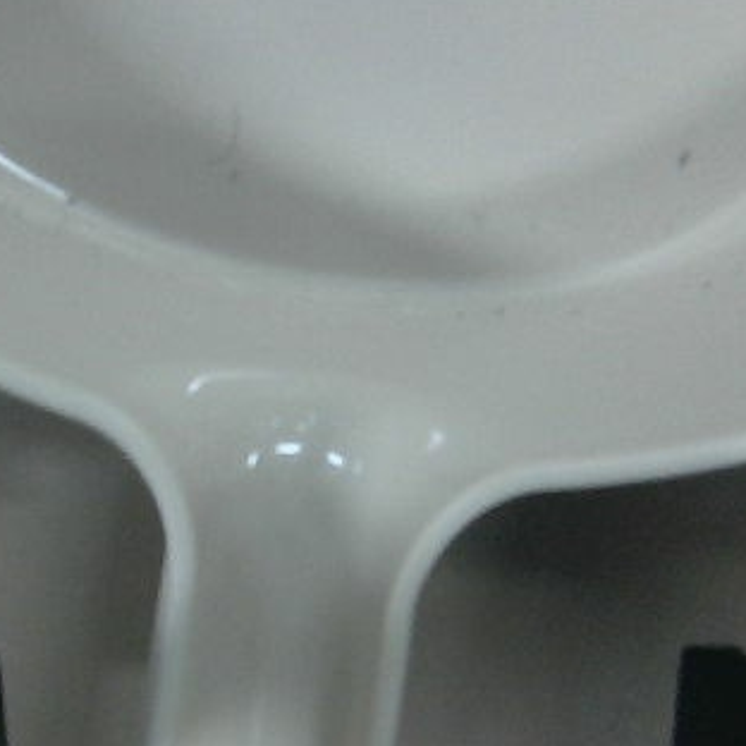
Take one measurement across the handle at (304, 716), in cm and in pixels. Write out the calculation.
Actual size: about 3.5 cm
Edges: (154, 700), (392, 726)
Apparent size = sqrt((392 - 154)^2 + (726 - 700)^2) = 239 px
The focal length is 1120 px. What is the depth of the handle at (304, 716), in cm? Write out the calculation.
Depth = focal length * actual size / apparent size = 1120 * 3.5 / 239 = 16.4 cm
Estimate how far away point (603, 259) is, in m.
0.175
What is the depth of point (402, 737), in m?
0.213
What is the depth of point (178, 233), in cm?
18.1
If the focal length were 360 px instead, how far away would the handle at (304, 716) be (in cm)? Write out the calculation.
Depth = focal length * actual size / apparent size = 360 * 3.5 / 239 = 5.3 cm
